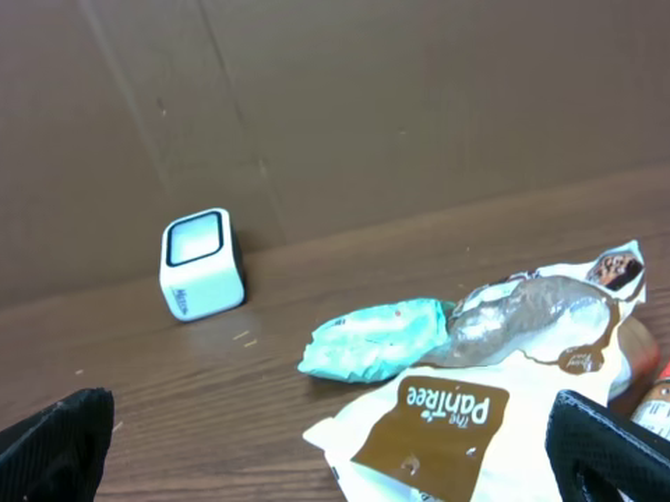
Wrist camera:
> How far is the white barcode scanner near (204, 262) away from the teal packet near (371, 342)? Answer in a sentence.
I get 242 millimeters.
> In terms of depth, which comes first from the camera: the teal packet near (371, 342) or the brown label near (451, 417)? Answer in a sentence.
The closer one is the brown label.
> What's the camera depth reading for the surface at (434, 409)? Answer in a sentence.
The depth is 248 millimeters.
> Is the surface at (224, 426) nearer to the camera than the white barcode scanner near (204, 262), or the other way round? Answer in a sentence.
The surface at (224, 426) is closer to the camera.
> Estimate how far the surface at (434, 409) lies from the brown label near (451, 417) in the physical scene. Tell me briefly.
Roughly 11 millimeters in a straight line.
